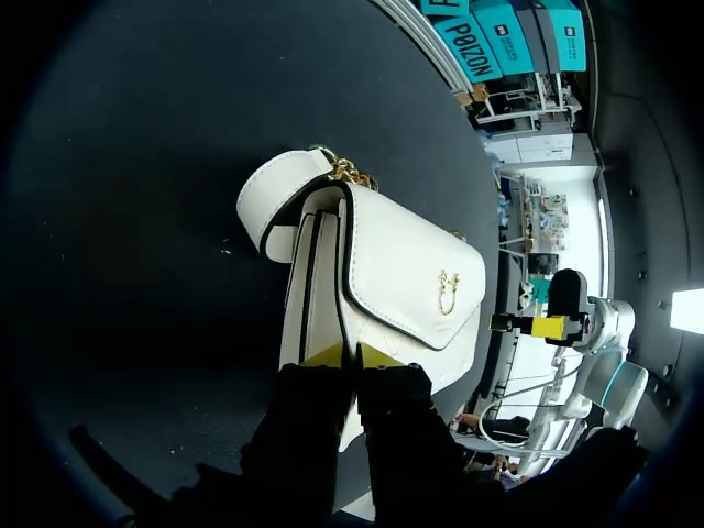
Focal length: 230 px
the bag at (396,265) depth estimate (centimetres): 11.1
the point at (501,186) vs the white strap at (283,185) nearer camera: white strap at (283,185)
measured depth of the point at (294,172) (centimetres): 9.6
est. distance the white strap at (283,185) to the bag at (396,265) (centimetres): 6.4
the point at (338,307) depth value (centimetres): 9.5
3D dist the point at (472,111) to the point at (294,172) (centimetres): 406.3
